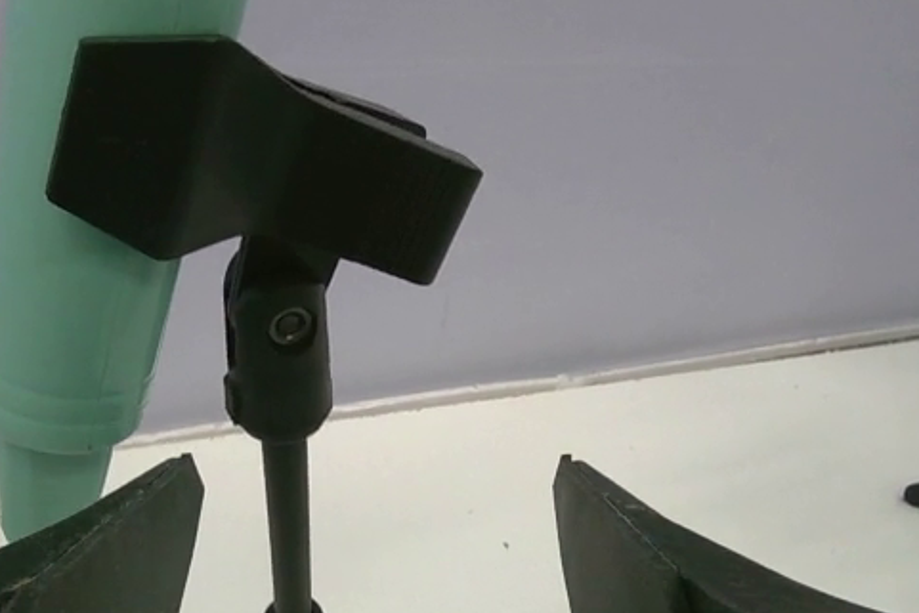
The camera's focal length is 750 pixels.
Which way, and how far, should the hand shift sideways to be centered on the mint-green microphone seen at <73, 306>, in meters? Left by 0.049 metres
How far ahead of your fingertips is the mint-green microphone seen at <73, 306>, counting only the way the gripper faces, in meters? Roughly 0.008 metres
